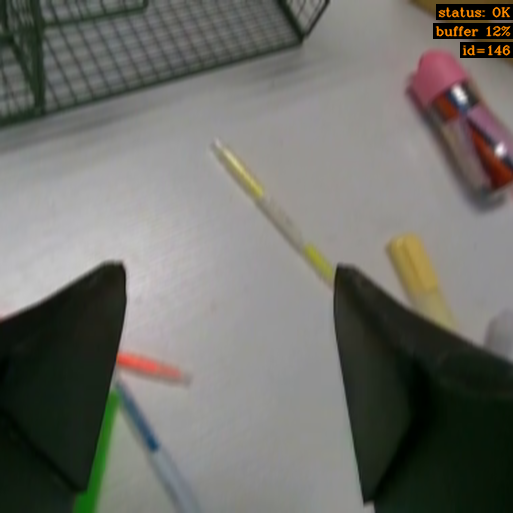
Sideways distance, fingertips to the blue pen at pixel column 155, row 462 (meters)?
Left by 0.046 m.
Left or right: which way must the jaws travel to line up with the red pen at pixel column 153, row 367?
Left.
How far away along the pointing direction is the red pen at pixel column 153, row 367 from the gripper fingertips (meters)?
About 0.050 m.
